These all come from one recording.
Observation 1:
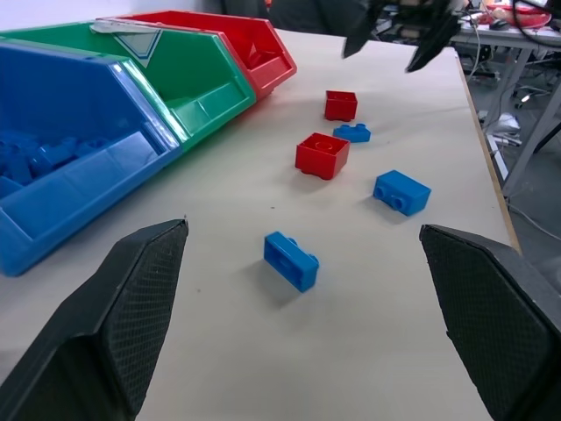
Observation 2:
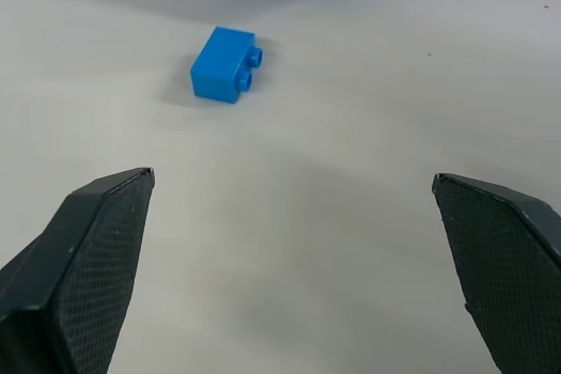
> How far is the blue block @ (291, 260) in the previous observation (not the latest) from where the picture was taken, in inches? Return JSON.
{"result_in": 6.8}
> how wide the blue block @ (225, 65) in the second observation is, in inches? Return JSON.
{"result_in": 1.0}
